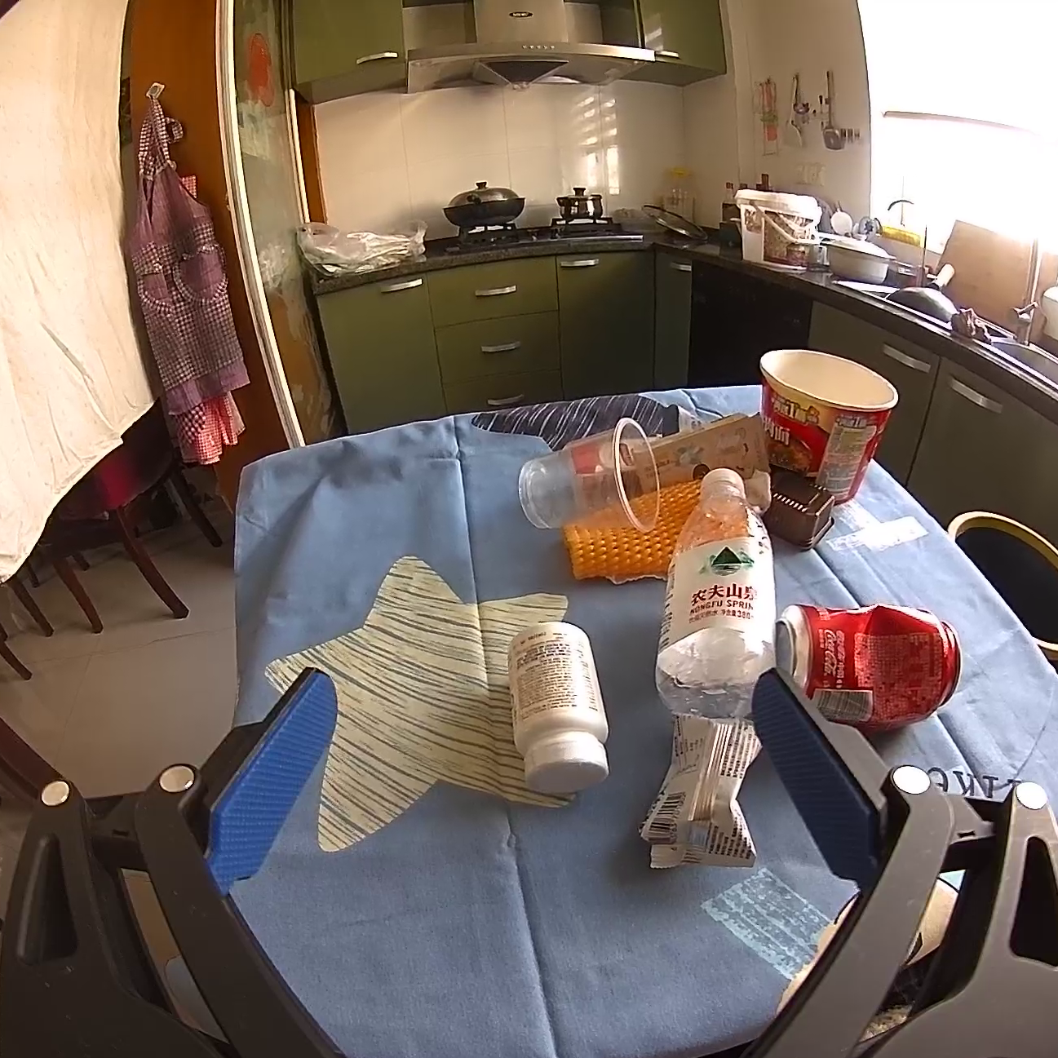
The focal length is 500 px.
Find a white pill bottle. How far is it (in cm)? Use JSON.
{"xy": [558, 704], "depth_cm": 22.5}
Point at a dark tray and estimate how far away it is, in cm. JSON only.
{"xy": [797, 508], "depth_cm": 35.3}
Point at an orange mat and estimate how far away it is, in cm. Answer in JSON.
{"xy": [621, 551], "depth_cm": 34.2}
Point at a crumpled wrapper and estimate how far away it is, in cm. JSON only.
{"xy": [703, 796], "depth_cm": 19.3}
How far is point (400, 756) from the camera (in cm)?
25.2
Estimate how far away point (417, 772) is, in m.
0.244
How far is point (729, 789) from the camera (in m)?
0.190
